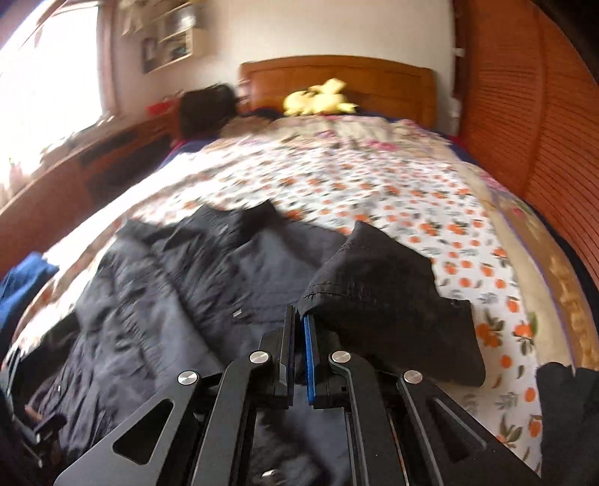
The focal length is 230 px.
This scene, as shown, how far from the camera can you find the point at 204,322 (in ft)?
0.862

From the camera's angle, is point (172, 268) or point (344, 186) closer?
point (172, 268)

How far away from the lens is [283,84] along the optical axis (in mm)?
1348

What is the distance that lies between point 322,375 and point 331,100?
1541 mm

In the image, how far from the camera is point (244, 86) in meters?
1.403

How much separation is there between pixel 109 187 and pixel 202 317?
1.347 m

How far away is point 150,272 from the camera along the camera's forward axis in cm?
31.3

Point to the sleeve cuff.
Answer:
(374, 284)

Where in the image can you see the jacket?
[169, 284]

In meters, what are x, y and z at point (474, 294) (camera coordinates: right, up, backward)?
(0.267, -0.061, -0.274)

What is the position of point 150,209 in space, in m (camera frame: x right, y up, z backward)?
(-0.407, 0.121, -0.521)

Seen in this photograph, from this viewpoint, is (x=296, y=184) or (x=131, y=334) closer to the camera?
(x=131, y=334)

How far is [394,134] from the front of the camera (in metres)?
1.080

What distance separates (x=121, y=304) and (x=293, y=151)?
0.798 m

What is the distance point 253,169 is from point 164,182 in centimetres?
35.5

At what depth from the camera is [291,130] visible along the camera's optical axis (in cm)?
117.0

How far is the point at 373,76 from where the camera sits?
1192mm

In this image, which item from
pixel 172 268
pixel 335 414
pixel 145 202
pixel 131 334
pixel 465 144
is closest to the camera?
pixel 335 414

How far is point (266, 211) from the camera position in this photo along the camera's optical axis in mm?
423
